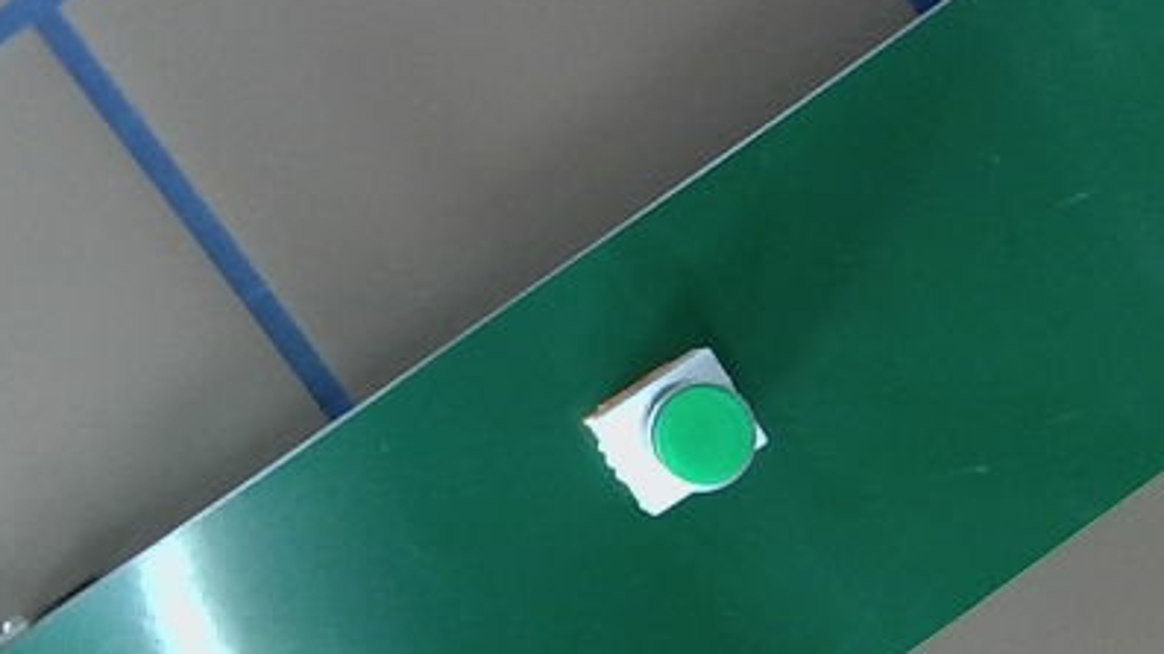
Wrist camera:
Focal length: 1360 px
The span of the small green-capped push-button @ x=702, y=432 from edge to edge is 2.7cm.
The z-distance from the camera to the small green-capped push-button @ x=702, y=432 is 35.5cm.
